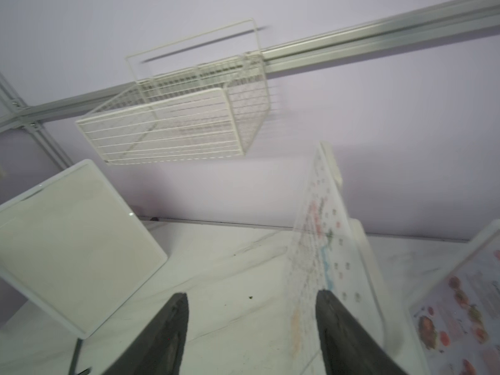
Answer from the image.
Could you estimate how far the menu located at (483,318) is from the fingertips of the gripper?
Approximately 12.4 inches.
